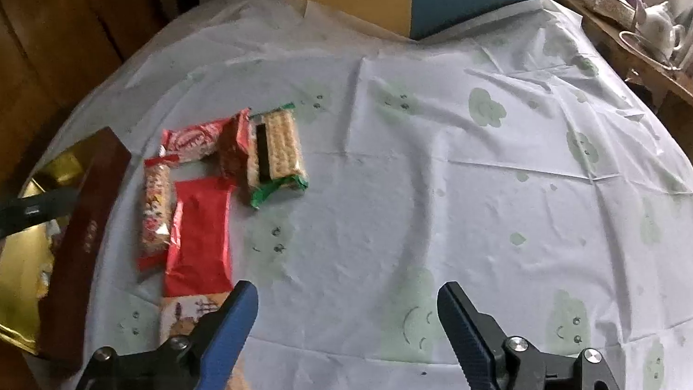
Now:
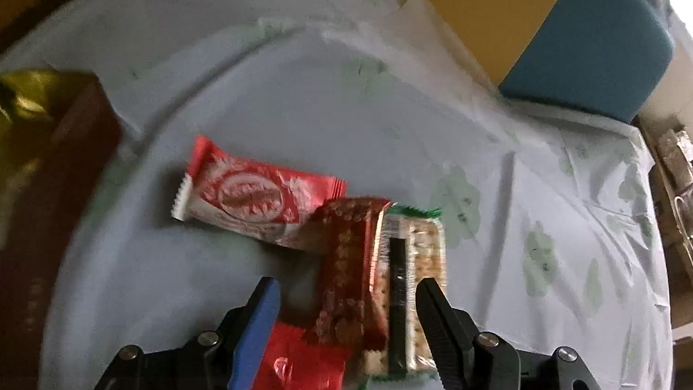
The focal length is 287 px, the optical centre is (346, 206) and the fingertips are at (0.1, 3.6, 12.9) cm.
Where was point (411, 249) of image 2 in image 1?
[269, 125]
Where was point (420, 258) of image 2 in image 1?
[275, 127]
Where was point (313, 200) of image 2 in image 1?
[218, 129]
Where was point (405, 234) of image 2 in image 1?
[265, 121]
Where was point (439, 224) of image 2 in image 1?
[287, 109]
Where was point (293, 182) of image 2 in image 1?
[207, 126]
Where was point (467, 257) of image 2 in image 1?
[322, 121]
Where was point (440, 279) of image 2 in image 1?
[290, 131]
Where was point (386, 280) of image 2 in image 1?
[255, 142]
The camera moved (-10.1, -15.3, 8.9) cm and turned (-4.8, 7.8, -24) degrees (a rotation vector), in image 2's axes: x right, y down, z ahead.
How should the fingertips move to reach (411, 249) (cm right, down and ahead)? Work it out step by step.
Match in image 1: (269, 125)
Lens distortion: small
Without the rotation = (269, 125) rotated by (4.8, -7.8, 24) degrees = (272, 60)
Parallax in y = 60 - 249 = -189 px
Pixels from centre = 60 - 206 = -146 px
Depth = (focal length × move down - pixels from centre × move ahead) / parallax = (287 × (-15.3) - (-146) × 8.9) / (-189) = (-4391.1 - (-1299.4)) / (-189) = -3091.7 / (-189) = 16.4 cm
Right of the camera = (x - centre x) × depth / focal length = (411 - 346) × 16.4 / 287 = 3.7 cm
Down from the camera = (y - centre y) × depth / focal length = (249 - 206) × 16.4 / 287 = 2.5 cm
Offset = (right, down, depth) - fingertips = (3.7, 2.5, 16.4) - (0.1, 3.6, 12.9) = (3.6, -1.1, 3.5) cm
Between the fingers? no
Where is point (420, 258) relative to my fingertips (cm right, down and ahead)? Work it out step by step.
Match in image 1: (275, 127)
Lens distortion: small
Without the rotation = (275, 127) rotated by (4.8, -7.8, 24) degrees = (277, 65)
Parallax in y = 65 - 258 = -193 px
Pixels from centre = 65 - 206 = -141 px
Depth = (focal length × move down - pixels from centre × move ahead) / parallax = (287 × (-15.3) - (-141) × 8.9) / (-193) = (-4391.1 - (-1254.9)) / (-193) = -3136.2 / (-193) = 16.2 cm
Right of the camera ≈ 4.3 cm
Down from the camera ≈ 3.1 cm
Offset = (right, down, depth) - fingertips = (4.3, 3.1, 16.2) - (0.1, 3.6, 12.9) = (4.2, -0.5, 3.3) cm
Between the fingers? no
